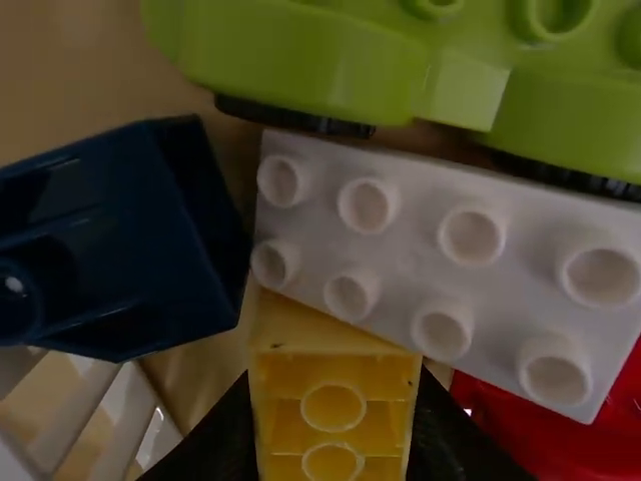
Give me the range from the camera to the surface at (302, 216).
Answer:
~66 mm.
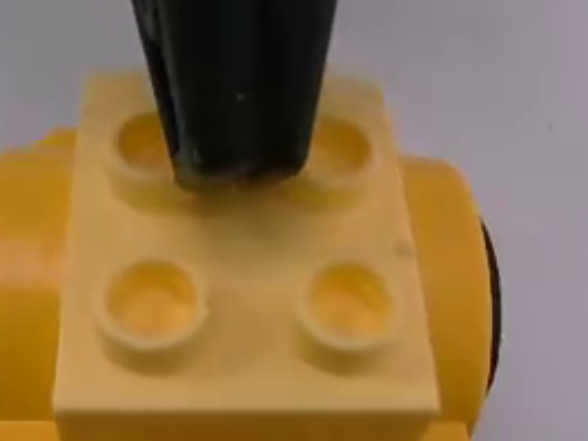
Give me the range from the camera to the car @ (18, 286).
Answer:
~87 mm.
